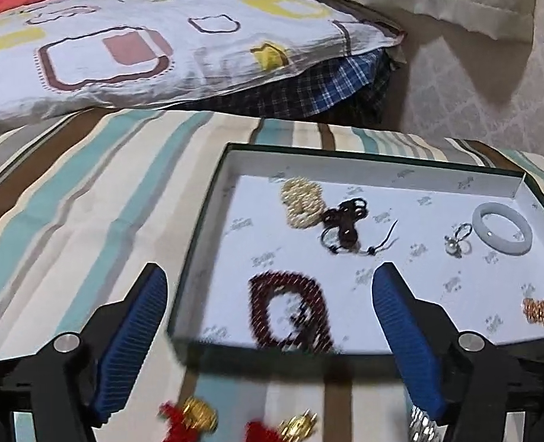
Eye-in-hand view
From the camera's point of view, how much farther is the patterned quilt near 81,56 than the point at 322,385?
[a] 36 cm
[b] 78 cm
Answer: a
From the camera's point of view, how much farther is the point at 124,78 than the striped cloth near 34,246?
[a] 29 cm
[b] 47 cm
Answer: a
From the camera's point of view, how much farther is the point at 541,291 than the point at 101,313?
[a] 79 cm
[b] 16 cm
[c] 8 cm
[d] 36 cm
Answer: b
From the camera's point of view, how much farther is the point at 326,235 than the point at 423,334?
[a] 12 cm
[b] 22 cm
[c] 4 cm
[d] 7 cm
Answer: b
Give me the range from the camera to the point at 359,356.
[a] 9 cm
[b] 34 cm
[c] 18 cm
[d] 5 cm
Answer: c
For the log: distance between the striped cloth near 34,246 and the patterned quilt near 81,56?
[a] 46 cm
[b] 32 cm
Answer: a
